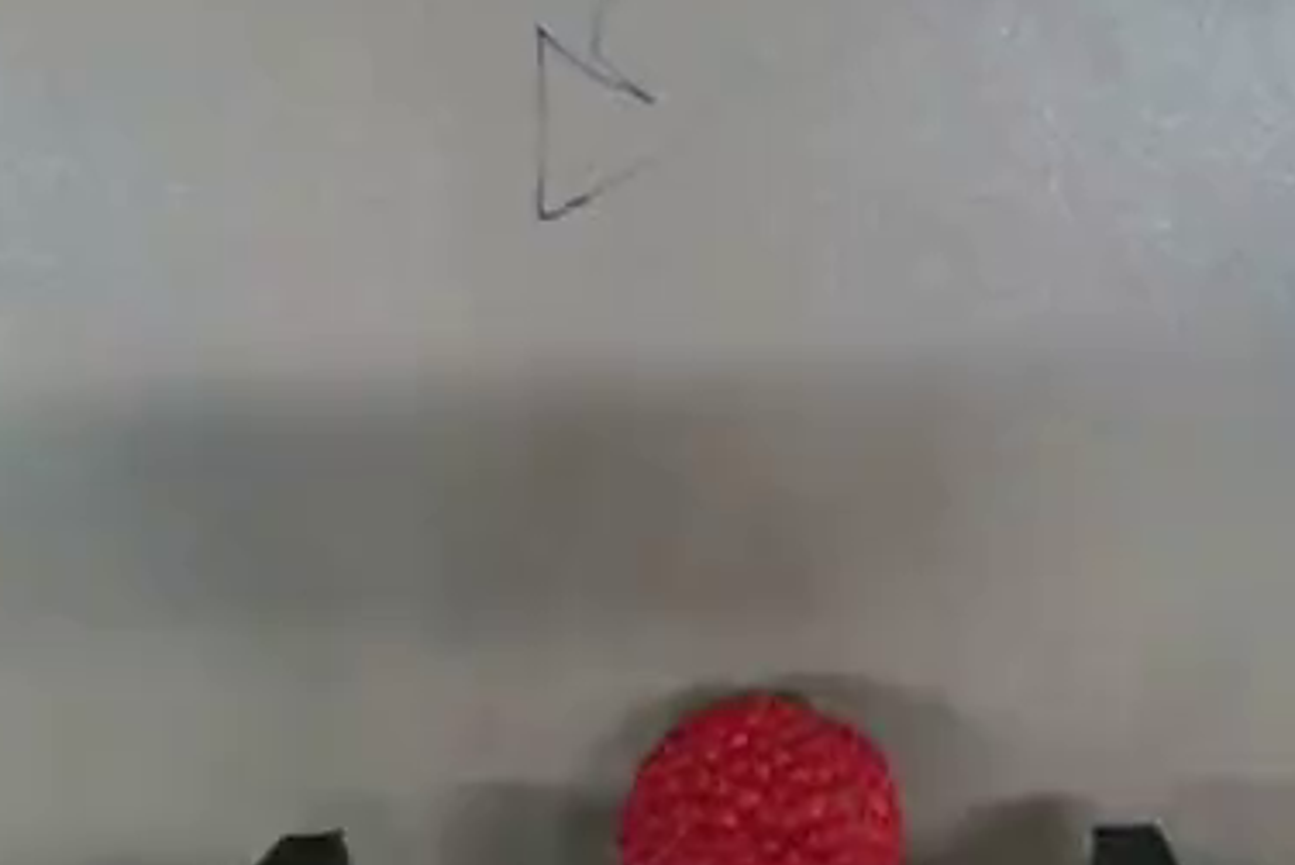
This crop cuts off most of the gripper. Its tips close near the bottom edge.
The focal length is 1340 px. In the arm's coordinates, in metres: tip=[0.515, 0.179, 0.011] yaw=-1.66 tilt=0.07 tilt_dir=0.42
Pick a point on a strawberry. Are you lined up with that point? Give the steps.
Strawberry: pixel (762, 839)
Where the gripper would land: (733, 845)
Error right in the picture ≈ 0.004 m
Error up in the picture ≈ 0.006 m
Picture right, in the arm's axes = (cos(yaw), sin(yaw)) = (cos(-1.66), sin(-1.66)) = (-0.089, -0.996)
Picture up, in the arm's axes = (-sin(yaw), cos(yaw)) = (0.996, -0.089)
Move = error right · picture right + error up · picture up = 0.004 · (-0.089, -0.996) + 0.006 · (0.996, -0.089) = (0.006, -0.005) m
New position = tip + move = (0.515, 0.179) + (0.006, -0.005) = (0.521, 0.174) m
Distance to move = √(0.006² + (-0.005)²) = 0.008 m
Lined up (within 0.02 m)? 0.008 < 0.02, so yes
